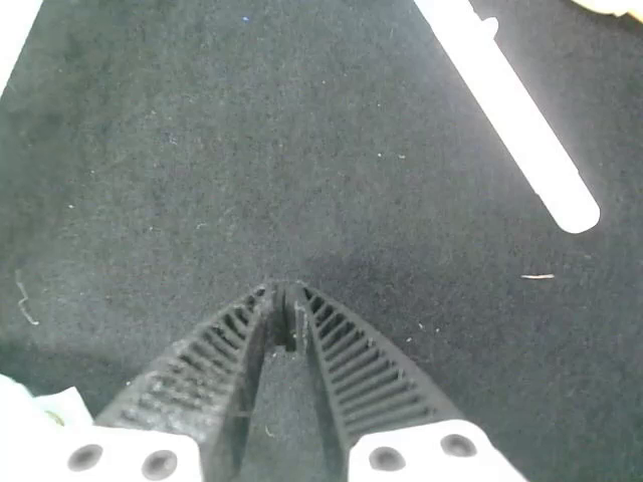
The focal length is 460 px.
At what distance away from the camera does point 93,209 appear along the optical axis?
0.481 feet

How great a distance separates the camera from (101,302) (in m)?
0.143

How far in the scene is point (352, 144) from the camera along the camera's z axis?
0.143 metres

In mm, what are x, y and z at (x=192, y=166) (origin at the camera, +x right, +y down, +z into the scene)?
(-40, -22, 146)

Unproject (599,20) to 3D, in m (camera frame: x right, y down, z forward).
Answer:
(0.088, -0.067, 0.141)

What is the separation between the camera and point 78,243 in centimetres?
14.6

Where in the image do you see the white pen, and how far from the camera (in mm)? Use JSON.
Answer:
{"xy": [512, 110], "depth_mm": 140}

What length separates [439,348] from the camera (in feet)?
0.444

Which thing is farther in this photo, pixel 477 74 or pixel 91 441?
pixel 477 74

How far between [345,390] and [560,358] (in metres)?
0.078

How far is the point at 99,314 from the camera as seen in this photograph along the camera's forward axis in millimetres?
143

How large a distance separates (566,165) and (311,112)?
0.258 ft

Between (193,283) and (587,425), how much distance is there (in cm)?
12.3

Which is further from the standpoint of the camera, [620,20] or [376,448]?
[620,20]

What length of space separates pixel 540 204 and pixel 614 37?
0.188 feet

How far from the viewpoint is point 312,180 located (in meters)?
0.143

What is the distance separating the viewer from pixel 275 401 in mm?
137
